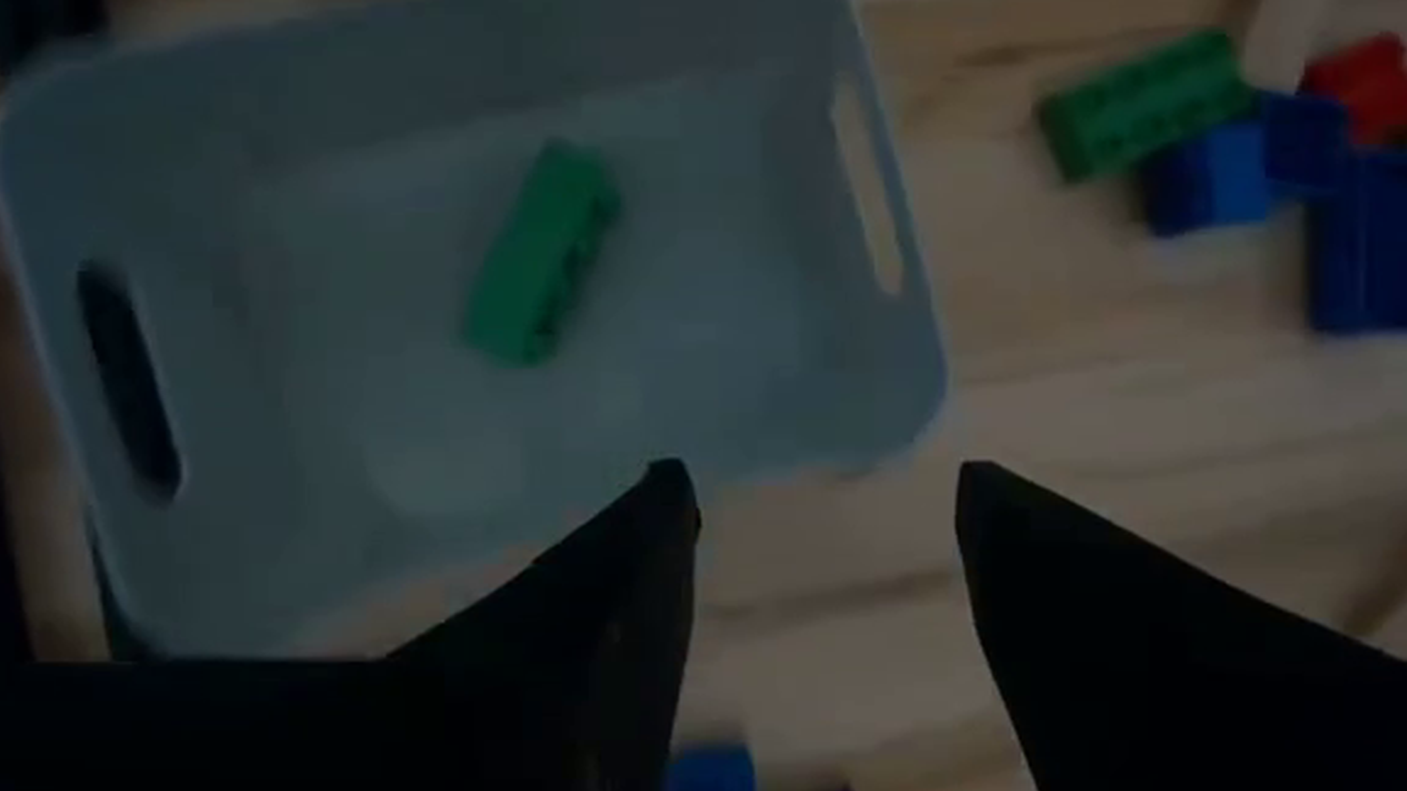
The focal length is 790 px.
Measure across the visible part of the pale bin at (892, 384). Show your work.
True size: about 19.6 cm
Edges: (49, 395), (901, 176)
Size in pixels = sqrt((901 - 49)^2 + (395 - 176)^2) = 880 px
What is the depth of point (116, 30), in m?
0.244
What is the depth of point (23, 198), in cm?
17.1
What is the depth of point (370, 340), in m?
0.252
